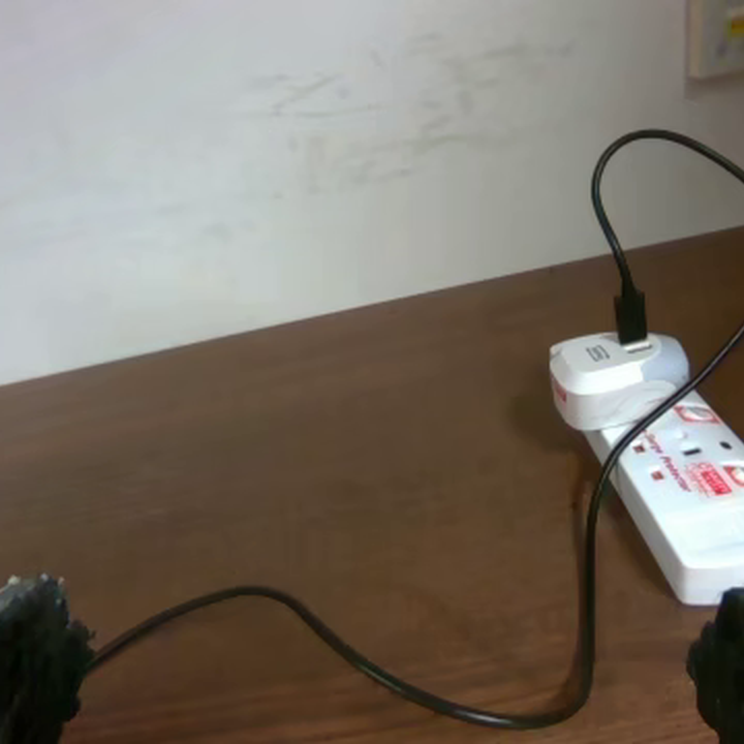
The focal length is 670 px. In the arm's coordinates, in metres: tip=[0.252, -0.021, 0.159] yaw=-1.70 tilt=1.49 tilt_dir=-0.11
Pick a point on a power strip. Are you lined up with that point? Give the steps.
Power strip: at (728, 530)
Where the gripper would land if lowered vertically: below the picture
Gap right in the picture ≈ 0.115 m
Gap up in the picture ≈ 0.150 m
Picture right, in the arm's axes = (cos(yaw), sin(yaw)) = (cos(-1.70), sin(-1.70)) = (-0.129, -0.992)
Picture up, in the arm's axes = (-sin(yaw), cos(yaw)) = (0.992, -0.129)
Move = gap right × picture right + gap up × picture up = 0.115 × (-0.129, -0.992) + 0.150 × (0.992, -0.129) = (0.134, -0.133) m
Goal = tip + move = (0.252, -0.021) + (0.134, -0.133) = (0.386, -0.154) m
Distance to move = √(0.134² + (-0.133)²) = 0.189 m
Lined up (within 0.02 m)? 0.189 ≥ 0.02, so no
